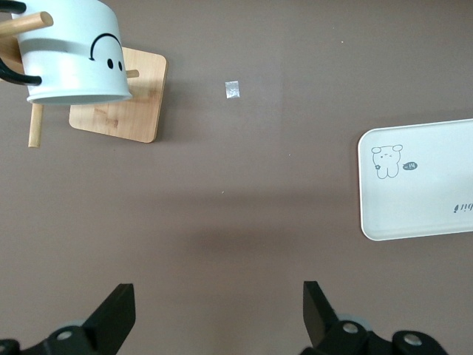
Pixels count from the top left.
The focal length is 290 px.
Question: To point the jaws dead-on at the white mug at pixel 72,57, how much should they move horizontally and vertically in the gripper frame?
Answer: left by 13.3 centimetres, up by 16.1 centimetres

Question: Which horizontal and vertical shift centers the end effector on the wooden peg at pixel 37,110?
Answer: left by 20.1 centimetres, up by 12.4 centimetres

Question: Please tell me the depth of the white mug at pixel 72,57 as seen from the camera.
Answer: 24.5 centimetres

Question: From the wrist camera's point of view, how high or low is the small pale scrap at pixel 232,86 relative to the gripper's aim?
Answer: up by 20.2 centimetres

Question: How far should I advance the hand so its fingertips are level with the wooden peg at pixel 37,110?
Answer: 14.4 centimetres

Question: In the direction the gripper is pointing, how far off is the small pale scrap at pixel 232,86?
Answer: 38.2 centimetres

